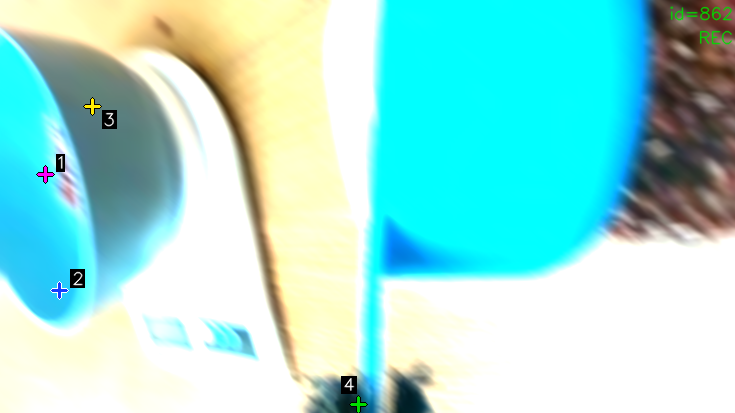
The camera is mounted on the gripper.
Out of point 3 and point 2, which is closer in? point 3
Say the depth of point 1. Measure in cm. 39.6
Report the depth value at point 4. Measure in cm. 8.1
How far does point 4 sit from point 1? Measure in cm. 38.4
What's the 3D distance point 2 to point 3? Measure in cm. 14.3
